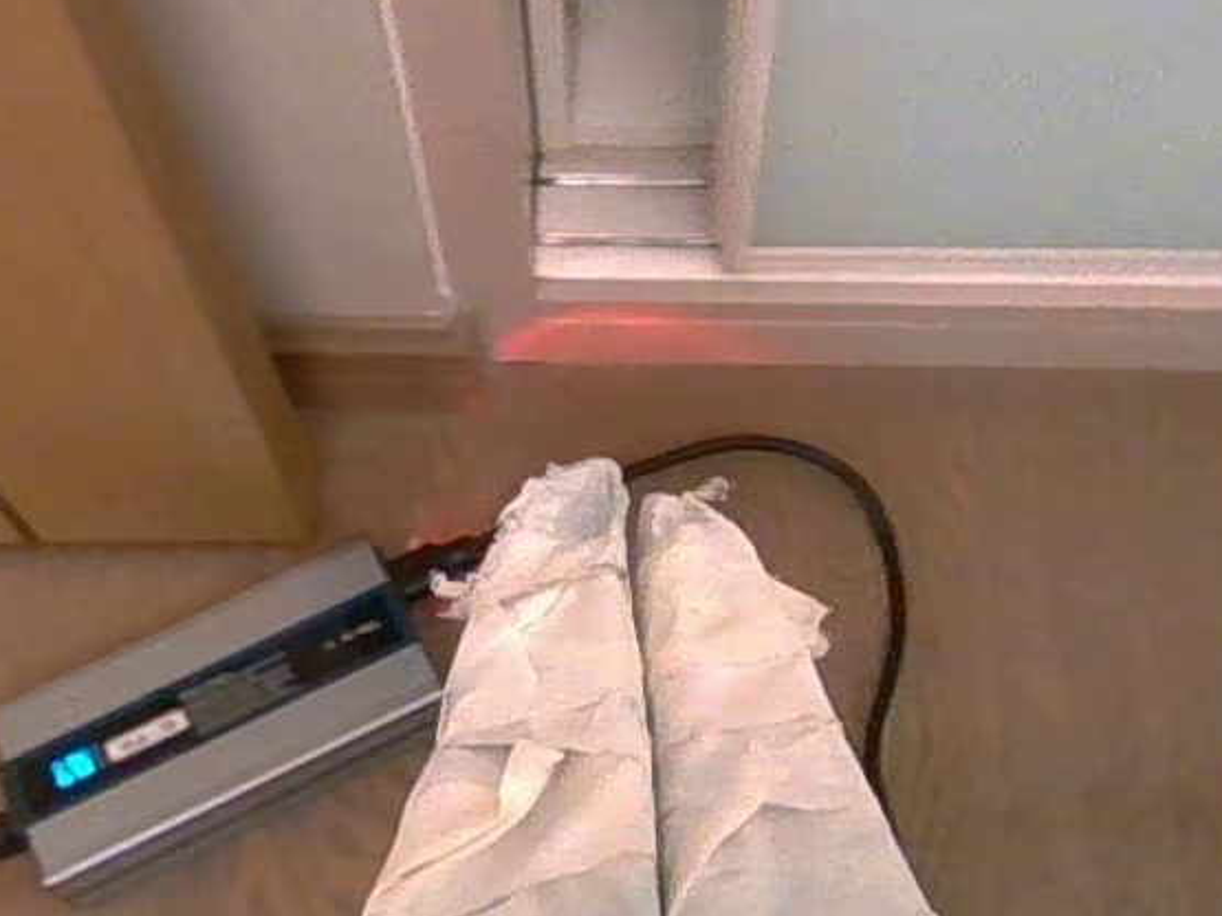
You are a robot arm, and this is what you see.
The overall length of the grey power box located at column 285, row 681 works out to 21.8 cm.
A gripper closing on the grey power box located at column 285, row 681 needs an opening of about 10.4 cm.
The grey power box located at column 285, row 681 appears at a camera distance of 72.4 cm.
